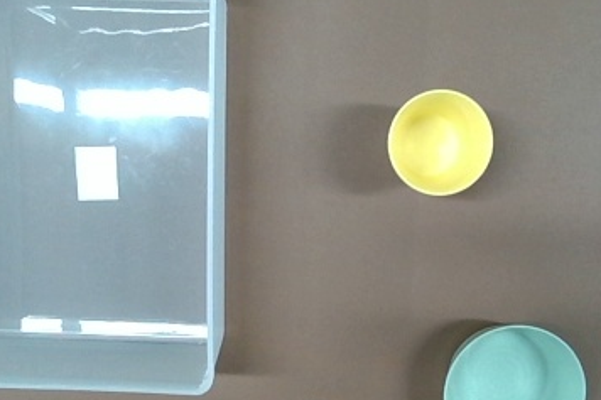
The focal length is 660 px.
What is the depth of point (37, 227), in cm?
57.0
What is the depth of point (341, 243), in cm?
57.3
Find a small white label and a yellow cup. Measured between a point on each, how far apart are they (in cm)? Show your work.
Small white label: pixel (97, 161), depth ≈ 56.2 cm
Yellow cup: pixel (441, 130), depth ≈ 55.3 cm
Offset across the image ≈ 29.6 cm
Depth offset = 56.2 - 55.3 = 0.9 cm
Total distance = √(offset across the image² + depth offset²) = √(29.6² + 0.9²) = 29.6 cm
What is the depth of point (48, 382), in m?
0.487
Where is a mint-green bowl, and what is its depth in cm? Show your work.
Pixel: (517, 380)
Opposite edges: (444, 393), (584, 393)
Span in pixels = 584 - 444 = 140 px
Actual span ≈ 11.9 cm
Depth = focal length · actual span / span in pixels = 660 · 11.9 / 140 = 56.1 cm
